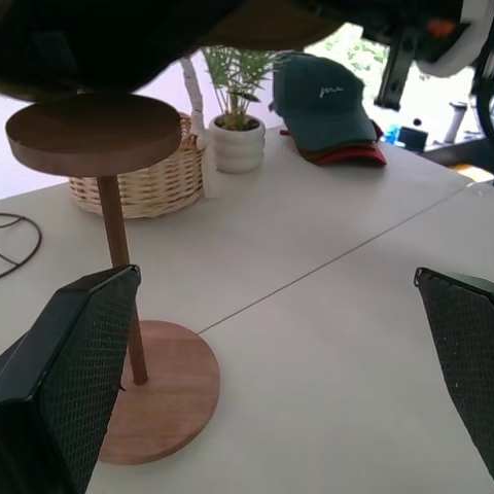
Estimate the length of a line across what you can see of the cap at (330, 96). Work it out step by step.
Actual span ≈ 17.9 cm
Edges: (273, 106), (363, 91)
Span in the image = sqrt((363 - 273)^2 + (106 - 91)^2) = 91 px
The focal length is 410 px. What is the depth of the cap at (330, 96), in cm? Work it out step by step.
Distance = focal length * actual span / span in the image = 410 * 17.9 / 91 = 80.6 cm
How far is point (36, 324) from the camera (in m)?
0.07
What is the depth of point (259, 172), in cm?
72.6
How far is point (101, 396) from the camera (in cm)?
7.7
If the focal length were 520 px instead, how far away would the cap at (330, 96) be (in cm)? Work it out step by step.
Distance = focal length * actual span / span in the image = 520 * 17.9 / 91 = 102.3 cm
